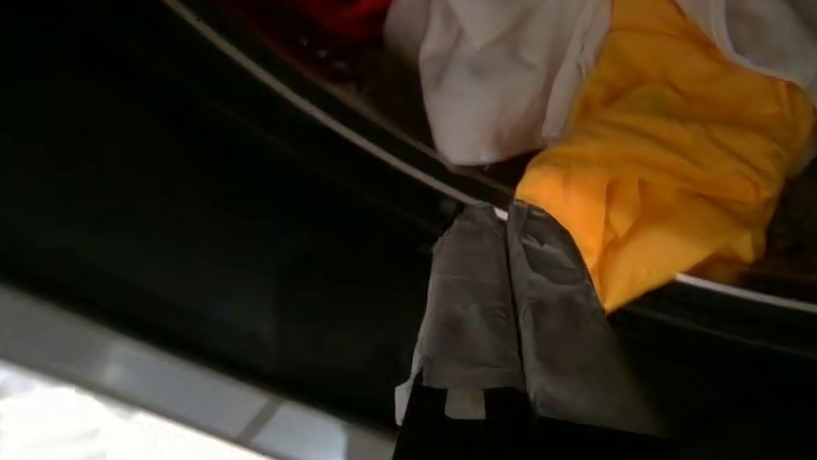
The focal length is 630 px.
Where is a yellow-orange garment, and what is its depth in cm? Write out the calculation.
Location: (658, 179)
Endpoints: (575, 102), (776, 198)
Span in the image = sqrt((776 - 575)**2 + (198 - 102)**2) = 223 px
Actual span ~ 8.5 cm
Depth = focal length * actual span / span in the image = 630 * 8.5 / 223 = 24.0 cm
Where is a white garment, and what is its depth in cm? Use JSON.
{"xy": [499, 9], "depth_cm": 24.7}
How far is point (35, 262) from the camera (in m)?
0.18
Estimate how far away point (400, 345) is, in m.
0.23
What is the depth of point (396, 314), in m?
0.24
